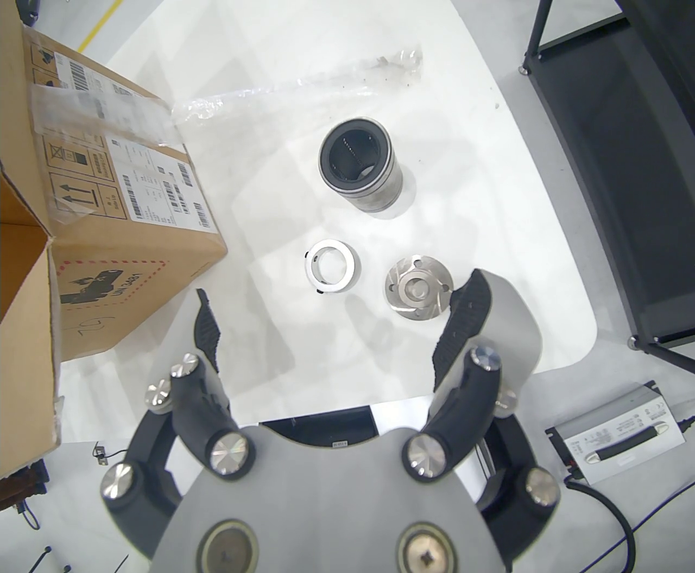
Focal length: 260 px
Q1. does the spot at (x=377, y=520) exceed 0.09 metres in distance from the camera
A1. no

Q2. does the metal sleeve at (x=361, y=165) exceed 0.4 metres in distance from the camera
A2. no

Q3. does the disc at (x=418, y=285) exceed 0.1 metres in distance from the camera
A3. yes

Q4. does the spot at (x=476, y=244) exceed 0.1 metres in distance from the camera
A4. yes

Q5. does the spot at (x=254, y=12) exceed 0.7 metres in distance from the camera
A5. no

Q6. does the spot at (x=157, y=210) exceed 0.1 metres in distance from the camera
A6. yes

